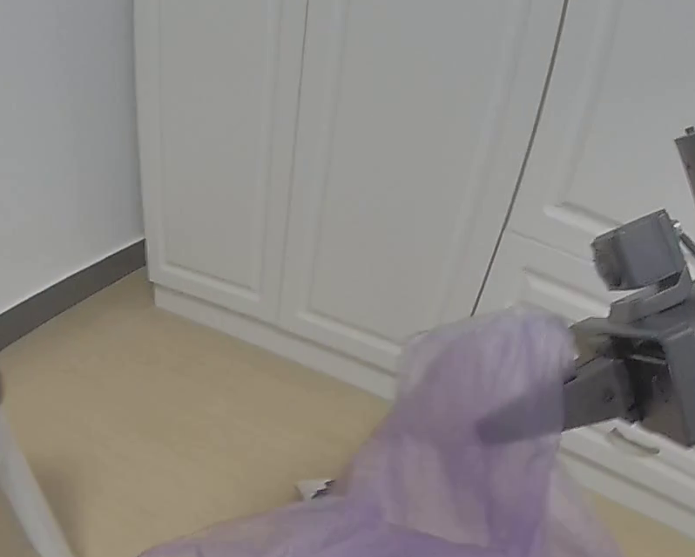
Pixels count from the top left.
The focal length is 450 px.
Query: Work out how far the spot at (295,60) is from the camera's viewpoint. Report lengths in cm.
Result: It's about 81.4 cm away.
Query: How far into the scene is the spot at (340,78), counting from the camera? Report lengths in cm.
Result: 79.9 cm, roughly.
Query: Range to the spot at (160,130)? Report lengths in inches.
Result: 38.2 in or so.
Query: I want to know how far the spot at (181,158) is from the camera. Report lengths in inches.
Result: Its depth is about 38.4 in.
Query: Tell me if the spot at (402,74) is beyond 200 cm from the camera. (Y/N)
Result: N
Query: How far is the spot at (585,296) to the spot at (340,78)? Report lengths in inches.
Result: roughly 21.8 in
